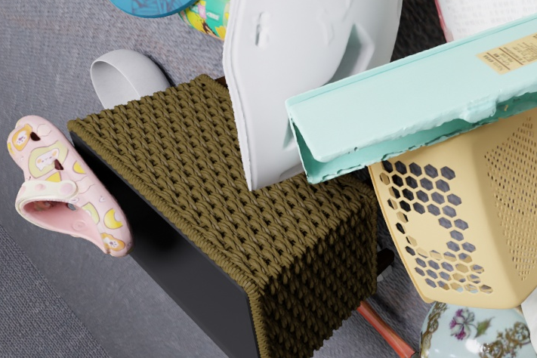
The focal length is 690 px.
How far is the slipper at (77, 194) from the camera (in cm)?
73.1
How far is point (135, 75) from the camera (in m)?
0.930
